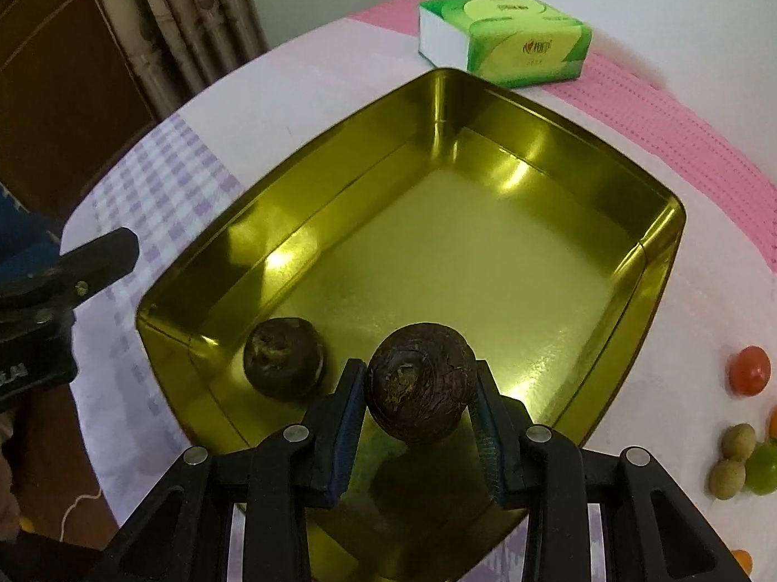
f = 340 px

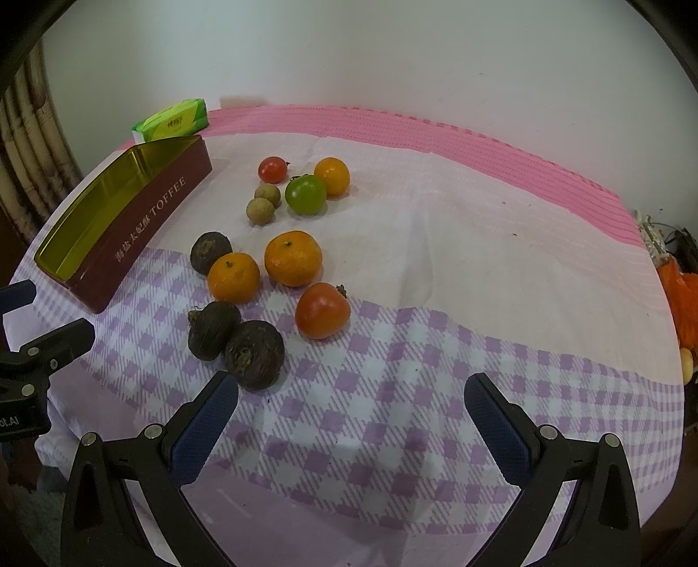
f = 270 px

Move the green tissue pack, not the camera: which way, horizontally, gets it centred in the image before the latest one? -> Left
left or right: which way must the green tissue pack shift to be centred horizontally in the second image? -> Right
